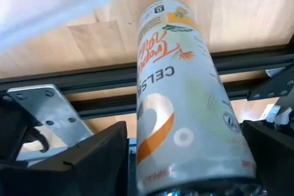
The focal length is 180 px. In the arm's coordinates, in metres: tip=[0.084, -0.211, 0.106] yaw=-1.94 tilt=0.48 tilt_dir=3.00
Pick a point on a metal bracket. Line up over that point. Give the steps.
Metal bracket: at (46, 114)
Spot straight below the gripper: (166, 35)
Gap right in the picture ≈ -0.153 m
Gap up in the picture ≈ -0.083 m
Picture right, in the arm's axes = (cos(yaw), sin(yaw)) = (cos(-1.94), sin(-1.94)) = (-0.361, -0.933)
Picture up, in the arm's axes = (-sin(yaw), cos(yaw)) = (0.933, -0.361)
Move = gap right × picture right + gap up × picture up = -0.153 × (-0.361, -0.933) + (-0.083) × (0.933, -0.361) = (-0.022, 0.173) m
New position = tip + move = (0.084, -0.211) + (-0.022, 0.173) = (0.062, -0.038) m
Distance to move = √((-0.022)² + 0.173²) = 0.174 m
Lined up to begin with (within 0.02 m)? 0.174 ≥ 0.02, so no
